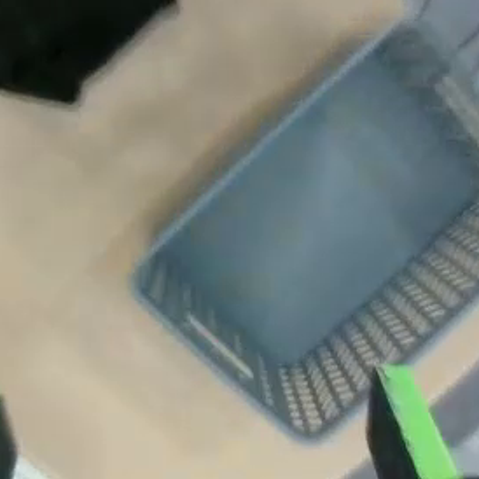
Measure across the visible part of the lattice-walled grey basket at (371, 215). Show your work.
Actual size ≈ 23.1 cm
Opposite edges: (259, 142), (440, 332)
Size in the image = √((440 − 259)² + (332 − 142)²) = 262 px
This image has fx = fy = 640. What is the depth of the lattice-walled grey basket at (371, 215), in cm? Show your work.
Distance from the camera = focal length × actual size ÷ size in the image = 640 × 23.1 ÷ 262 = 56.4 cm
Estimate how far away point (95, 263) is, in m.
0.592
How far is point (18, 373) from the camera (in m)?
0.614
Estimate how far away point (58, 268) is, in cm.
59.0
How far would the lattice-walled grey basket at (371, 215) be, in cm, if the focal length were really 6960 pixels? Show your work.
Distance from the camera = focal length × actual size ÷ size in the image = 6960 × 23.1 ÷ 262 = 613.6 cm
